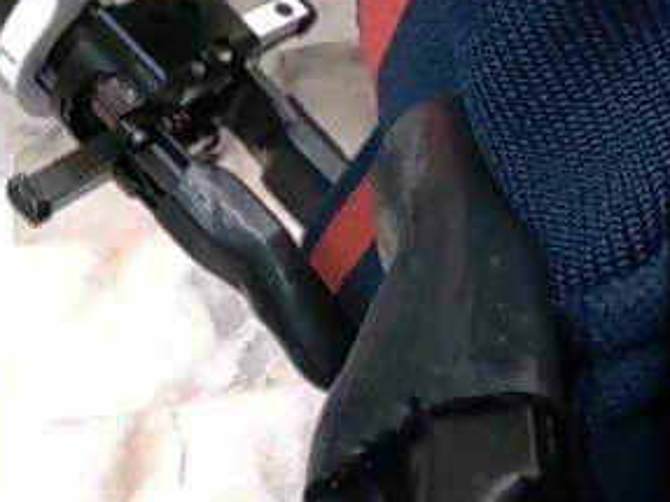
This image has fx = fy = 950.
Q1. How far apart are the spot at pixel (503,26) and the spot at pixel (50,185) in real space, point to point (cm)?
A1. Roughly 21.8 cm.

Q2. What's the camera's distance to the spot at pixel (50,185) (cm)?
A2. Depth: 26.8 cm.

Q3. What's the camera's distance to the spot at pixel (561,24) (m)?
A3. It's about 0.067 m away.

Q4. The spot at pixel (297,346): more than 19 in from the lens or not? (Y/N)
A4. N

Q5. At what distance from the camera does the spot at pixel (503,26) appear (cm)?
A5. 6.8 cm, roughly.

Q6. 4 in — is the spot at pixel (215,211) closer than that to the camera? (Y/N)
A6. N

